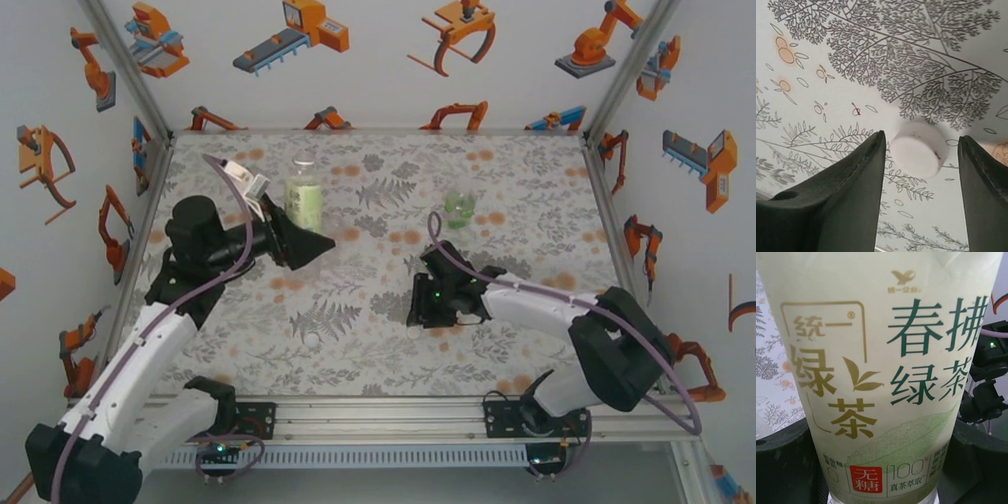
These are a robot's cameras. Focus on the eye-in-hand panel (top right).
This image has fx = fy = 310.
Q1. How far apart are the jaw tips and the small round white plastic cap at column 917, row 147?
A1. My estimate: 1.5 cm.

